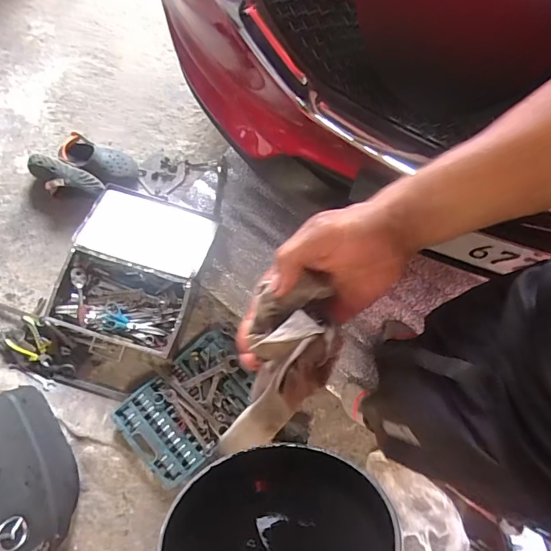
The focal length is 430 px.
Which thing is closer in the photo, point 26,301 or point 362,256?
point 362,256

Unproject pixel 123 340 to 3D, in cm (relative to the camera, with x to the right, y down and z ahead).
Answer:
(-44.0, 19.0, 122.3)

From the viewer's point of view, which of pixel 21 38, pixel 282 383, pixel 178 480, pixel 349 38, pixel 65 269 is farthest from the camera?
pixel 21 38

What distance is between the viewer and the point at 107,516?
1.16 meters

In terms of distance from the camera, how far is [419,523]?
3.841 feet

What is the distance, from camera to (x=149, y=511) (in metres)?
1.16

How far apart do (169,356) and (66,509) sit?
0.48m

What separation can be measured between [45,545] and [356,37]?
4.212ft

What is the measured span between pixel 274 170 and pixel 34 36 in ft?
3.69

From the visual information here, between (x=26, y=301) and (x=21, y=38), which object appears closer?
(x=26, y=301)

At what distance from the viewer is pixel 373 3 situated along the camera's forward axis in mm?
735

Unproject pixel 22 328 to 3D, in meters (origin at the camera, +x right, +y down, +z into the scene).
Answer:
(-0.769, 0.162, 1.274)

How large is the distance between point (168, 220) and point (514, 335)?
3.719 feet

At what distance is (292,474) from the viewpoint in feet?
0.93

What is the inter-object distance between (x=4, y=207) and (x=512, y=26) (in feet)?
4.84

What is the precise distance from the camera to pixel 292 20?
0.68 metres

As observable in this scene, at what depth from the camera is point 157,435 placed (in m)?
1.19

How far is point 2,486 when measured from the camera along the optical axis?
0.97 metres

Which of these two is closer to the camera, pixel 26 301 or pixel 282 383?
pixel 282 383

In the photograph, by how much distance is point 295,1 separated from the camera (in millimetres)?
644

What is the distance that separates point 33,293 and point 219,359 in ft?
2.08

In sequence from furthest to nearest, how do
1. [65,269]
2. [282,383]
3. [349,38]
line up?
[65,269] → [349,38] → [282,383]

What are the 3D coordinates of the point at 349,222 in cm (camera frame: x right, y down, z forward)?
(5.2, -3.7, 30.9)
